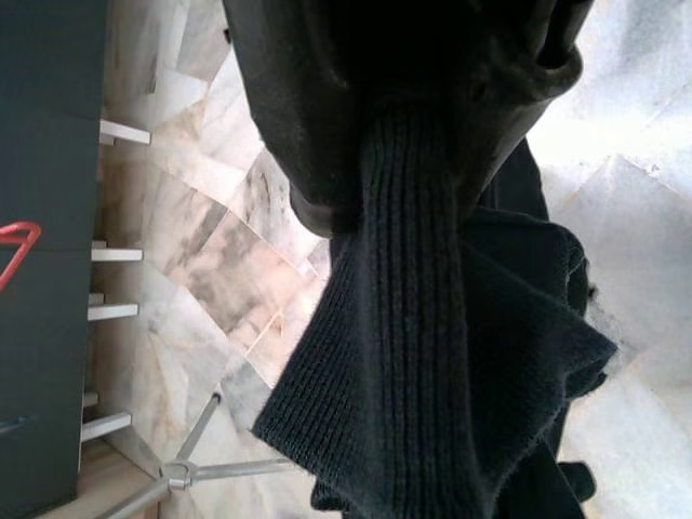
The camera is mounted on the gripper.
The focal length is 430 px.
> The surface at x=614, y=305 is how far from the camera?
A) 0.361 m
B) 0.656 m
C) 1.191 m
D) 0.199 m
B) 0.656 m
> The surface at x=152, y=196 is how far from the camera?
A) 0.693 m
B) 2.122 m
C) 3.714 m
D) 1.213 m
D) 1.213 m
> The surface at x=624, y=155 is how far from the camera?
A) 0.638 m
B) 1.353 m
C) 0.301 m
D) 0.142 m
A) 0.638 m
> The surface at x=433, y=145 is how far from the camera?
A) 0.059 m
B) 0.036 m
A) 0.059 m
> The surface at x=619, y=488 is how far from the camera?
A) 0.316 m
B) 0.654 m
B) 0.654 m
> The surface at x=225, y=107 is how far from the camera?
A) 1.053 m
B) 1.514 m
A) 1.053 m
